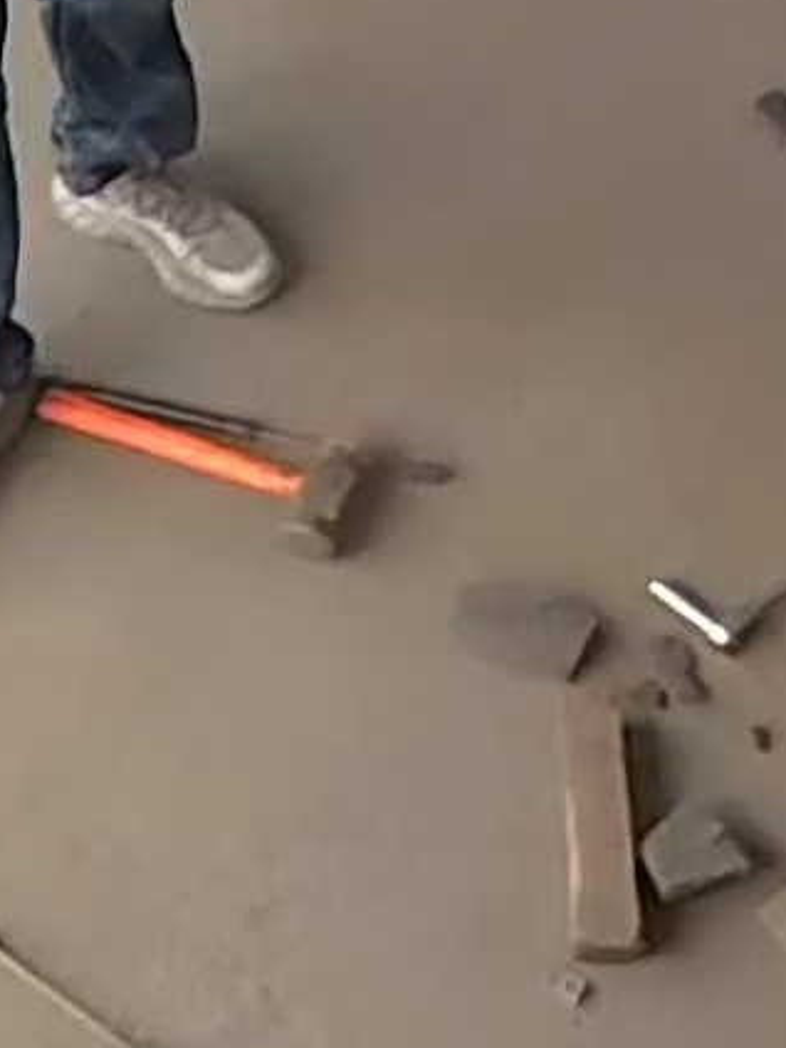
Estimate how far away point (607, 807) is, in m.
1.270
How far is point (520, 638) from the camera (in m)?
1.377
